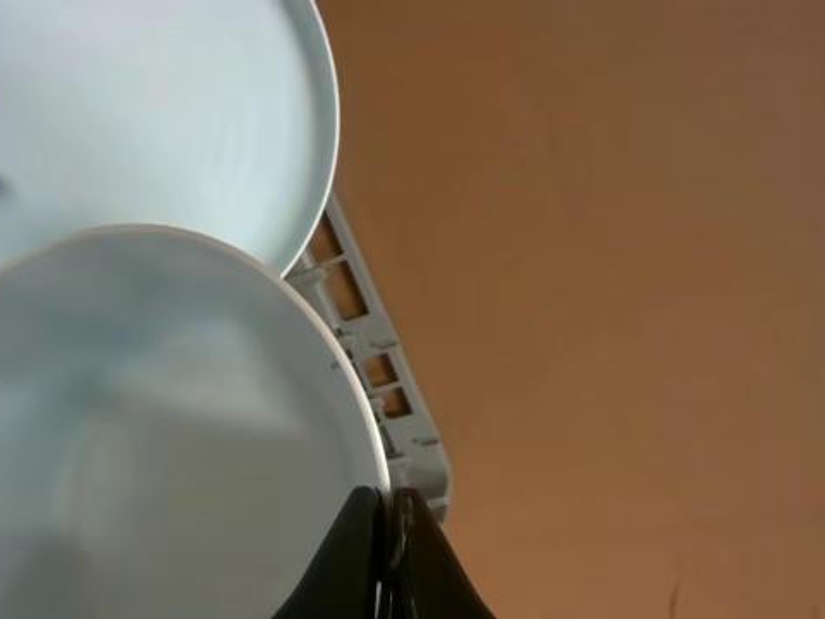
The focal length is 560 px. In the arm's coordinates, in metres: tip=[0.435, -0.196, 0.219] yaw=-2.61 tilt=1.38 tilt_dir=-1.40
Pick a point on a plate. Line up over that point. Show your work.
Plate: at (97, 119)
Going straight down, the gripper lands at: (10, 587)
Error right in the image ≈ -0.035 m, ignoring height (the point only appears right of the landing spot because of the viewpoint)
Error up in the image ≈ 0.174 m
Image right, in the arm's axes = (cos(yaw), sin(yaw)) = (cos(-2.61), sin(-2.61)) = (-0.862, -0.507)
Image up, in the arm's axes = (-sin(yaw), cos(yaw)) = (0.507, -0.862)
Move = error right · image right + error up · image up = -0.035 · (-0.862, -0.507) + 0.174 · (0.507, -0.862) = (0.118, -0.132) m
Goal = tip + move = (0.435, -0.196) + (0.118, -0.132) = (0.553, -0.328) m
Length of the move = √(0.118² + (-0.132)²) = 0.177 m
Lined up before moving (within 0.02 m)? 0.177 ≥ 0.02, so no
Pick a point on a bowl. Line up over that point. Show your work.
Bowl: at (97, 465)
Going straight down, the gripper lands at: (10, 587)
Error right in the image ≈ 0.004 m
Error up in the image ≈ 0.030 m
Image right, in the arm's axes = (cos(yaw), sin(yaw)) = (cos(-2.61), sin(-2.61)) = (-0.862, -0.507)
Image up, in the arm's axes = (-sin(yaw), cos(yaw)) = (0.507, -0.862)
Move = error right · image right + error up · image up = 0.004 · (-0.862, -0.507) + 0.030 · (0.507, -0.862) = (0.012, -0.028) m
Goal = tip + move = (0.435, -0.196) + (0.012, -0.028) = (0.447, -0.224) m
Length of the move = √(0.012² + (-0.028)²) = 0.030 m
Lined up before moving (within 0.02 m)? 0.030 ≥ 0.02, so no
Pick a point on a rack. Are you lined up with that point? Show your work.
Rack: at (389, 404)
Going straight down, the gripper lands at: (10, 587)
Error right in the image ≈ 0.286 m
Error up in the image ≈ 0.224 m
Image right, in the arm's axes = (cos(yaw), sin(yaw)) = (cos(-2.61), sin(-2.61)) = (-0.862, -0.507)
Image up, in the arm's axes = (-sin(yaw), cos(yaw)) = (0.507, -0.862)
Move = error right · image right + error up · image up = 0.286 · (-0.862, -0.507) + 0.224 · (0.507, -0.862) = (-0.133, -0.338) m
Goal = tip + move = (0.435, -0.196) + (-0.133, -0.338) = (0.302, -0.534) m
Length of the move = √((-0.133)² + (-0.338)²) = 0.363 m
Lined up (within 0.02 m)? 0.363 ≥ 0.02, so no
